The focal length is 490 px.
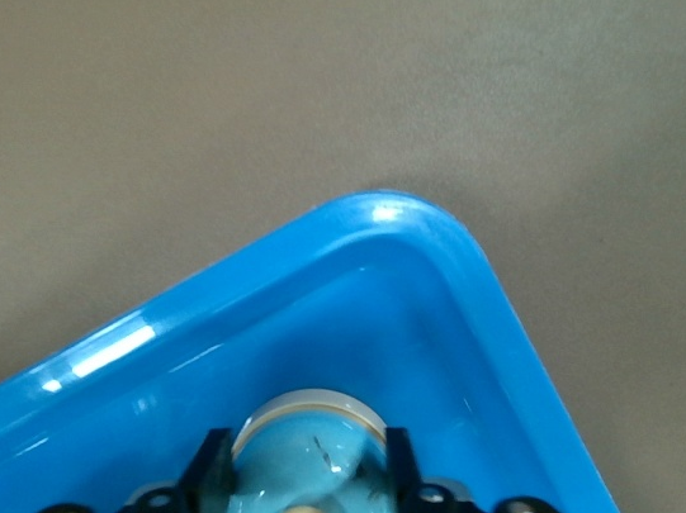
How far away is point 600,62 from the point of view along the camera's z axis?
0.590 feet

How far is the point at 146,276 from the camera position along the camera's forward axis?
18.3 centimetres

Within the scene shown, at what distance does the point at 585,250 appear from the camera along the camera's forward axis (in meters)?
0.182

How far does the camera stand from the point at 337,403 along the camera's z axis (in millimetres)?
169

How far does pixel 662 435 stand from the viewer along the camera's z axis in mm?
184

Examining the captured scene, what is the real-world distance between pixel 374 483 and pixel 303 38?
6.09 inches

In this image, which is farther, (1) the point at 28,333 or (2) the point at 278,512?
(1) the point at 28,333

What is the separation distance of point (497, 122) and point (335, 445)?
12.6 cm

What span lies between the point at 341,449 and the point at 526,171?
11.8cm

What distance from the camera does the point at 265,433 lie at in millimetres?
156

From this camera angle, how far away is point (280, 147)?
0.594 ft

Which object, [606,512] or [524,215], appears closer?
[606,512]

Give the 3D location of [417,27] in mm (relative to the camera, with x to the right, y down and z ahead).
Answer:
(27, -83, 180)

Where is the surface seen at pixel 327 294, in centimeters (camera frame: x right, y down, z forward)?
(-0.6, 1.4, 17.9)

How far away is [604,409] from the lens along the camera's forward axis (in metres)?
0.184

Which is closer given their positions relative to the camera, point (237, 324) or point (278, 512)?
point (278, 512)

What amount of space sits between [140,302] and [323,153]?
0.290 ft

